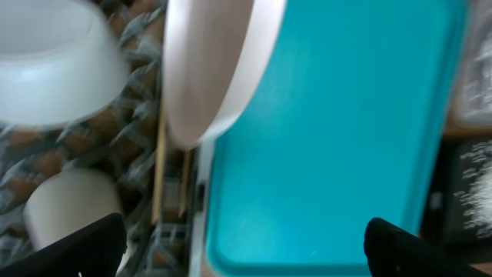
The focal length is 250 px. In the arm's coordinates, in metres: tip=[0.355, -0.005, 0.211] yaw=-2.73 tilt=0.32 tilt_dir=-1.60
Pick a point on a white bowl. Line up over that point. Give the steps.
White bowl: pixel (65, 70)
Where the gripper would land: (220, 137)
Error right in the picture ≈ -0.110 m
Error up in the picture ≈ 0.066 m
Picture right, in the arm's axes = (cos(yaw), sin(yaw)) = (cos(-2.73), sin(-2.73)) = (-0.916, -0.400)
Picture up, in the arm's axes = (-sin(yaw), cos(yaw)) = (0.400, -0.916)
Move = error right × picture right + error up × picture up = -0.110 × (-0.916, -0.400) + 0.066 × (0.400, -0.916) = (0.127, -0.016) m
Goal = tip + move = (0.355, -0.005) + (0.127, -0.016) = (0.482, -0.021) m
Length of the move = √(0.127² + (-0.016)²) = 0.128 m
Lined up to begin with (within 0.02 m)? 0.128 ≥ 0.02, so no
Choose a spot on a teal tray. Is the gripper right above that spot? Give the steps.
Teal tray: pixel (327, 148)
Where the gripper would land: (220, 137)
Error right in the picture ≈ 0.141 m
Error up in the picture ≈ -0.017 m
Picture right, in the arm's axes = (cos(yaw), sin(yaw)) = (cos(-2.73), sin(-2.73)) = (-0.916, -0.400)
Picture up, in the arm's axes = (-sin(yaw), cos(yaw)) = (0.400, -0.916)
Move = error right × picture right + error up × picture up = 0.141 × (-0.916, -0.400) + (-0.017) × (0.400, -0.916) = (-0.136, -0.041) m
Goal = tip + move = (0.355, -0.005) + (-0.136, -0.041) = (0.219, -0.046) m
Length of the move = √((-0.136)² + (-0.041)²) = 0.142 m
Lined up (within 0.02 m)? 0.142 ≥ 0.02, so no
